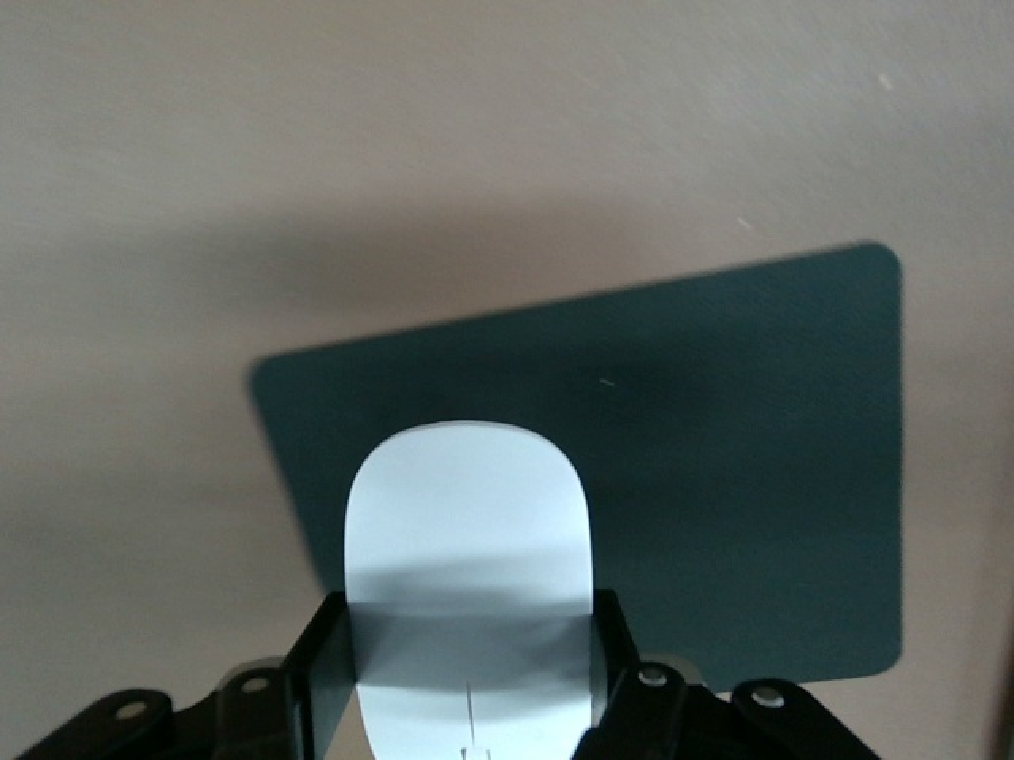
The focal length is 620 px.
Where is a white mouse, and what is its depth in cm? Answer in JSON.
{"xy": [469, 539], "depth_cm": 14.2}
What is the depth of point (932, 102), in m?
0.167
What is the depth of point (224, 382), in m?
0.206
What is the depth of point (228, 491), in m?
0.220
